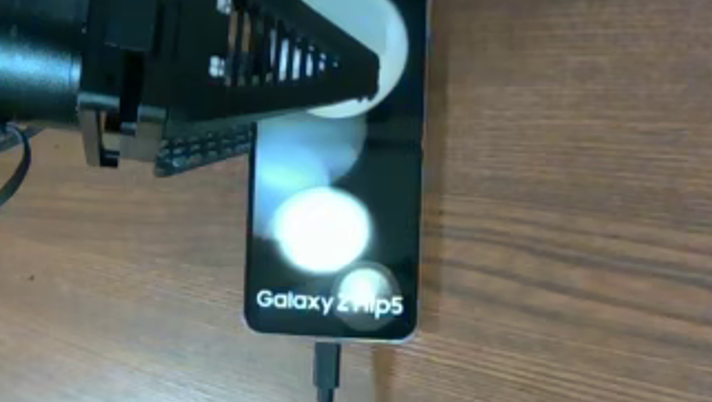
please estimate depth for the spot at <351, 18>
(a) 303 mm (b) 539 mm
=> a
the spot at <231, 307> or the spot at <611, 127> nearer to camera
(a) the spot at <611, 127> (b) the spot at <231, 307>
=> a
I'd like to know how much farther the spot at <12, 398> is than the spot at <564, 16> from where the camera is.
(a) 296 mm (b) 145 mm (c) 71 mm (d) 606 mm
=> b
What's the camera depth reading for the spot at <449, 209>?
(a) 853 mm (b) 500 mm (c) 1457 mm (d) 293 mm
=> d
